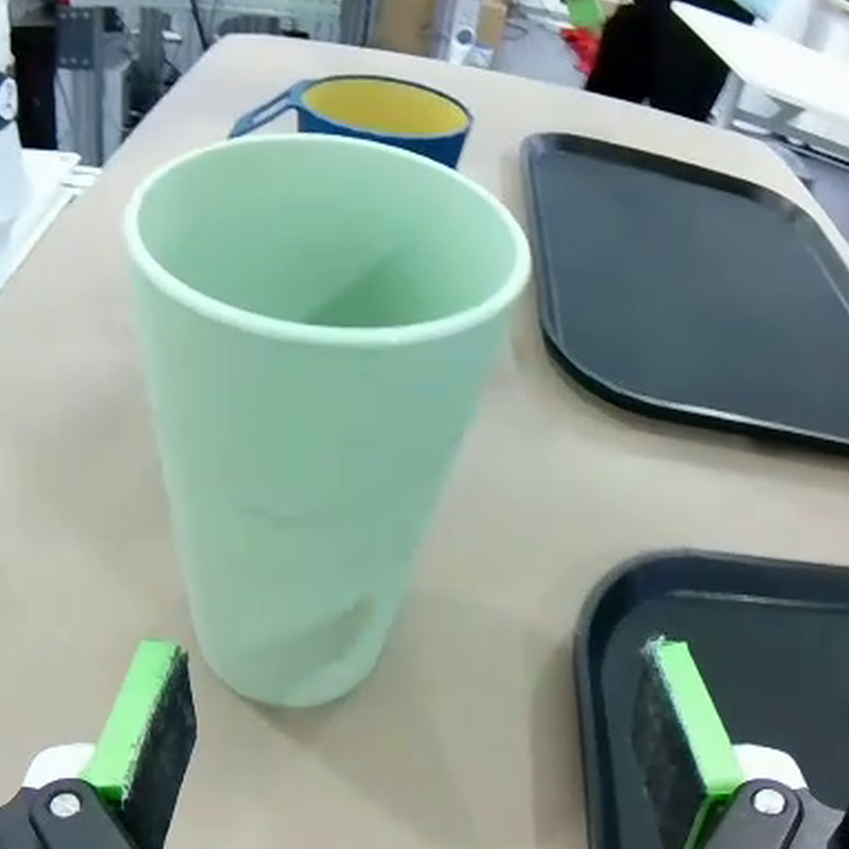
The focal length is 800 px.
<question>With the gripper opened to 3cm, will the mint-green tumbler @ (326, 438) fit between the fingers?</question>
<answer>no</answer>
